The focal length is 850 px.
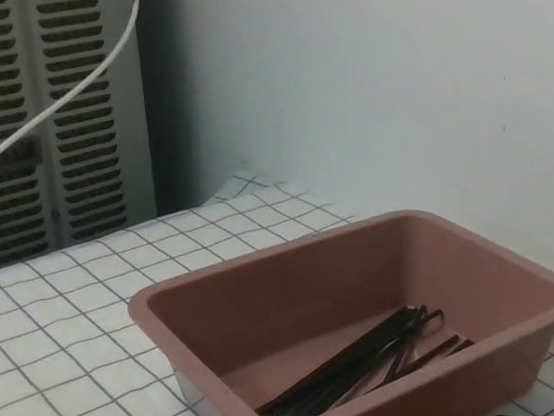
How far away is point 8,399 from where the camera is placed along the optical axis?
75.7 centimetres

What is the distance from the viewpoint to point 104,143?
4.075 ft

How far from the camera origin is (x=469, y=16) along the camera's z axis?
2.653 feet

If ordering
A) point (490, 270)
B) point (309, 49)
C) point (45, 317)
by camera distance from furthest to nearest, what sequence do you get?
point (309, 49), point (45, 317), point (490, 270)

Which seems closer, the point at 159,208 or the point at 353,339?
the point at 353,339

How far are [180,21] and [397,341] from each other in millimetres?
658

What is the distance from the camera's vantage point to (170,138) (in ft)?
4.537

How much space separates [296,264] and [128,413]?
0.186 metres

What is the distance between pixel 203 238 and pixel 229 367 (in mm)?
320

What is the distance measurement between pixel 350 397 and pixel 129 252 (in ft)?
1.296

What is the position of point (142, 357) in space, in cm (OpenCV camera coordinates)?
(-12.1, 13.6, 79.6)

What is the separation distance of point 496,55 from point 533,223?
16.7 cm

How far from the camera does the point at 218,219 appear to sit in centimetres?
108.2

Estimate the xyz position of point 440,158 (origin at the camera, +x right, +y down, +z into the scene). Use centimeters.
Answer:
(17.4, -5.2, 89.8)

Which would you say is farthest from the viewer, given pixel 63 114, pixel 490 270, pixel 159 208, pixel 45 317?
pixel 159 208

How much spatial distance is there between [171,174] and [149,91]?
0.453 ft

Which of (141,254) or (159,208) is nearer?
(141,254)

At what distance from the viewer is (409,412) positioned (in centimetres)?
58.1

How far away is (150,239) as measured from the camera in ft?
3.413

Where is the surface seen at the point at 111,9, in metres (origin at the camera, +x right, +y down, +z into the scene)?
(-0.222, -0.269, 1.198)

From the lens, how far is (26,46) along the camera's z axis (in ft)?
3.737

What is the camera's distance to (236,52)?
3.798ft

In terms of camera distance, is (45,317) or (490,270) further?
(45,317)
